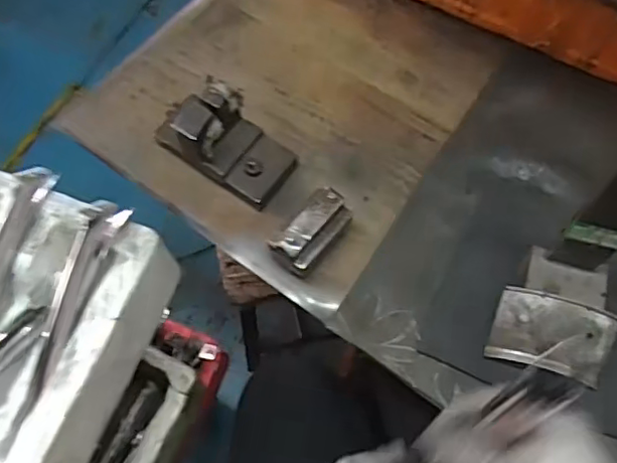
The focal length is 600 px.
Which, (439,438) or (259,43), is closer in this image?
(439,438)

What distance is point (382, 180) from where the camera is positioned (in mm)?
575

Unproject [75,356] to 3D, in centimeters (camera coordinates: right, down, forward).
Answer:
(-15.9, 8.6, 41.1)

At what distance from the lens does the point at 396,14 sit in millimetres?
664

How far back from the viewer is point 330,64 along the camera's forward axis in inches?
25.33

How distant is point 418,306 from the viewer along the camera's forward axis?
522 mm

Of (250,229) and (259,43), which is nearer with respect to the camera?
(250,229)

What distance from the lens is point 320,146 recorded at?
0.59m

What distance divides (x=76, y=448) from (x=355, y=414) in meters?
0.32

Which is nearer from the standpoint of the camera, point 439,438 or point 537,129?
point 439,438

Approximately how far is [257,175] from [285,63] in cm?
15.6

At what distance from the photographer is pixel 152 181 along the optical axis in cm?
57.7

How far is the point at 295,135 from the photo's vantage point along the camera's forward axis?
59.5 cm

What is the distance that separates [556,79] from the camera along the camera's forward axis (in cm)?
61.6

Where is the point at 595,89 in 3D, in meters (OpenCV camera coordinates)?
(0.290, -0.144, 0.604)

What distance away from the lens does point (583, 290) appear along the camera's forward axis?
47.4cm

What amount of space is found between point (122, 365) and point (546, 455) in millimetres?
300

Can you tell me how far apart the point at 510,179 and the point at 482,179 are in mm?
26

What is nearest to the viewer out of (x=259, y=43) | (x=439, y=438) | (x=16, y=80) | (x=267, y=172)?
(x=439, y=438)

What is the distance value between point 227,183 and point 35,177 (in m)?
0.17

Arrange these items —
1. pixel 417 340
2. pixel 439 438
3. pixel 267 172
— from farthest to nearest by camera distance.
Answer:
pixel 267 172
pixel 417 340
pixel 439 438

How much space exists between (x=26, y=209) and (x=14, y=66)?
1362 millimetres

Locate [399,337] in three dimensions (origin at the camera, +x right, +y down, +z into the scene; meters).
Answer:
(0.077, 0.091, 0.512)
